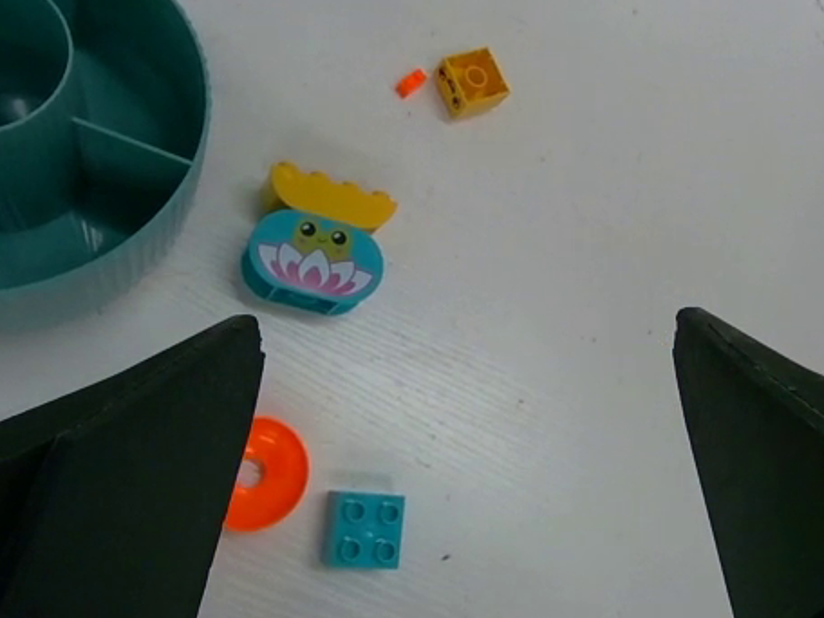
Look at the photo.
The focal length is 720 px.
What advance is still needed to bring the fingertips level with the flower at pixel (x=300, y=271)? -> 11.6 cm
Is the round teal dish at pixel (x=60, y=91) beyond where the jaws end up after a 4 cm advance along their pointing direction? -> yep
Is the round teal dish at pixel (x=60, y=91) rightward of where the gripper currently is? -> nope
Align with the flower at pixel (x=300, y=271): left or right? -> left
